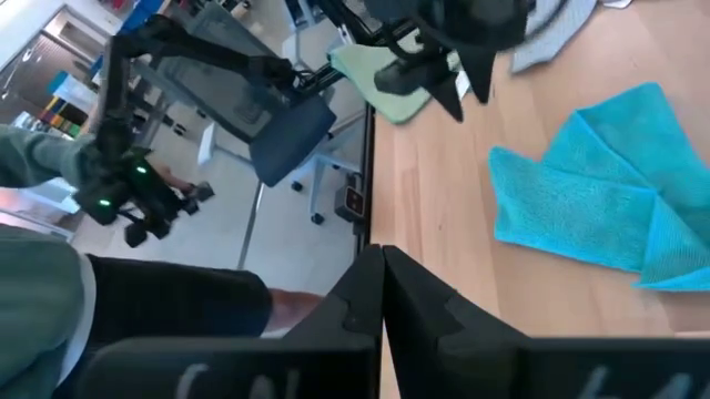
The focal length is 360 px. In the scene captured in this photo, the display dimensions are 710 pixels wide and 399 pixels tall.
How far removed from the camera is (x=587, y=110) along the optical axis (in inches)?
17.37

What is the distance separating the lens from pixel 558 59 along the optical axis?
511 mm

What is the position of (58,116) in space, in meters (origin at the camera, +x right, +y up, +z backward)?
(-3.176, 0.893, -3.845)

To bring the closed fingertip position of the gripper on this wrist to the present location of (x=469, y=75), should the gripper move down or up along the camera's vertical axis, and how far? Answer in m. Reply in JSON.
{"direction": "up", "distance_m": 0.162}

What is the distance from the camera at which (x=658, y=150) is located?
0.372 m

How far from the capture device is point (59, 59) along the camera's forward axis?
14.087 ft

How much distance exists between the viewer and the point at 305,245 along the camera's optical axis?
214.7 cm

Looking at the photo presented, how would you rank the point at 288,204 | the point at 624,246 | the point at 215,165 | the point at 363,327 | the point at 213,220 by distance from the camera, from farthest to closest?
the point at 215,165 > the point at 213,220 > the point at 288,204 > the point at 624,246 > the point at 363,327

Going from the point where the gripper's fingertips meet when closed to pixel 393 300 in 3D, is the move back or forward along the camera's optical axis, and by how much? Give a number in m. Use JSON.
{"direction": "back", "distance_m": 0.022}

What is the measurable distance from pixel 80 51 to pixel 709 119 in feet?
18.861

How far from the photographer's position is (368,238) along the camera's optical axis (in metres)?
0.591

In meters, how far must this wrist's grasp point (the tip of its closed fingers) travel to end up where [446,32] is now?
0.296

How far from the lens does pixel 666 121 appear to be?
37.7cm

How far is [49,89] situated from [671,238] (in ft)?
17.742

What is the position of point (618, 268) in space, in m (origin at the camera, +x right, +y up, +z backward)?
(0.259, -0.067, -0.348)

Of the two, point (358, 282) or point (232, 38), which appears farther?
point (232, 38)

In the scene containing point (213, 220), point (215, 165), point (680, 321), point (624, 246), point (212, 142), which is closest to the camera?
point (680, 321)

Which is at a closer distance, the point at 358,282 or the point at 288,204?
the point at 358,282

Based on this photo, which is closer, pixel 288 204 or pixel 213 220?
pixel 288 204

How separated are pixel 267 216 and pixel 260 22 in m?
3.448

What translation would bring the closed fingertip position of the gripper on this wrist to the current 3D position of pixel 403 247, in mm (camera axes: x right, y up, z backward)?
(64, -52, -425)

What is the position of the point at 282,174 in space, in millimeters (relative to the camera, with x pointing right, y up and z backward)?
(-360, 129, -1837)

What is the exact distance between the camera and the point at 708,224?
0.318 m

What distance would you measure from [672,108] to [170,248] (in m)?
3.818

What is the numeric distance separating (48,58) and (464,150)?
18.103 feet

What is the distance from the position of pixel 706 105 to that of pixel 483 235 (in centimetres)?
25.9

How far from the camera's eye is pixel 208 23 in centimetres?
178.3
